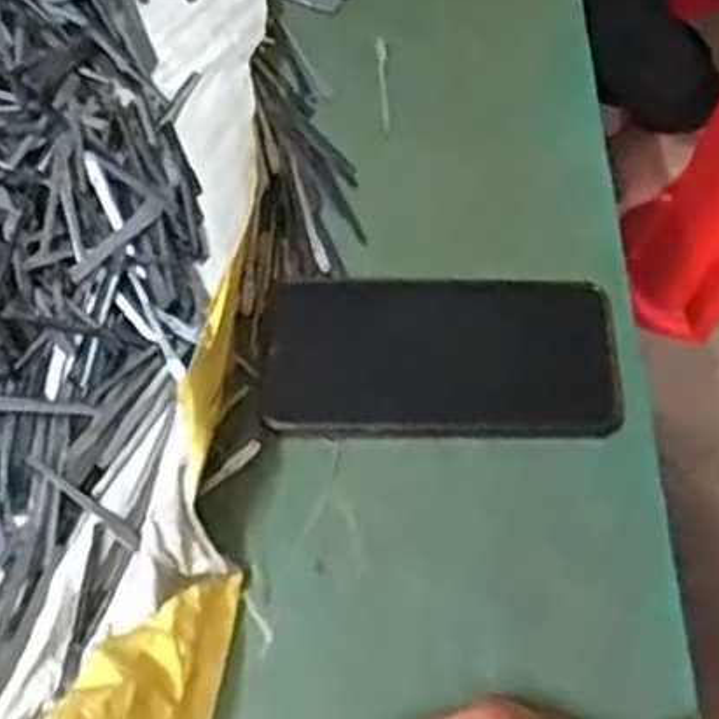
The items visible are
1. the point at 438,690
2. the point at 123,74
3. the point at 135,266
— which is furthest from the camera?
the point at 123,74

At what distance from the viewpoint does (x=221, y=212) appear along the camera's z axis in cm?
53.9

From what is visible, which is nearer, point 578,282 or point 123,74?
point 578,282

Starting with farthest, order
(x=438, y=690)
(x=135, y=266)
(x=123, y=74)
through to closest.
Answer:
(x=123, y=74), (x=135, y=266), (x=438, y=690)

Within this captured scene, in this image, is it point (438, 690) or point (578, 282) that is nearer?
point (438, 690)

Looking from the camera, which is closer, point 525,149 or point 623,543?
point 623,543

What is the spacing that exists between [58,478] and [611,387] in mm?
249

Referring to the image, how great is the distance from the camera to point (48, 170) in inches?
20.46

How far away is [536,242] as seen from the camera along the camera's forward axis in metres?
0.537

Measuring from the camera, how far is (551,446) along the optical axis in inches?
19.49

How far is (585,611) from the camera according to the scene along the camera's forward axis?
471 mm

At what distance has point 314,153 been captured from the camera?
563 millimetres

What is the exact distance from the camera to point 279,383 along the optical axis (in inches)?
19.55

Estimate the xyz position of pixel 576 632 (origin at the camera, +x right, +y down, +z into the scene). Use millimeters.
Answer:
(90, 112, 466)

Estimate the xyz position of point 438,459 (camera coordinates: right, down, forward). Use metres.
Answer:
(0.035, 0.043, 0.490)

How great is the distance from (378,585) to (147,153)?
24.7 centimetres

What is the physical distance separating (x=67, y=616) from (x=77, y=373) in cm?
10.8

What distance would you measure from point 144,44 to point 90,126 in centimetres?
8.5

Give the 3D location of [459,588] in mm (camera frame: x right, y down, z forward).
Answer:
(42, 95, 469)

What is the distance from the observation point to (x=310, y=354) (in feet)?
1.636

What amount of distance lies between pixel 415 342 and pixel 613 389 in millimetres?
93

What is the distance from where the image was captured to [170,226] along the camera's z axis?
525 mm

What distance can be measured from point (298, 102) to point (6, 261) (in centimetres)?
18.0
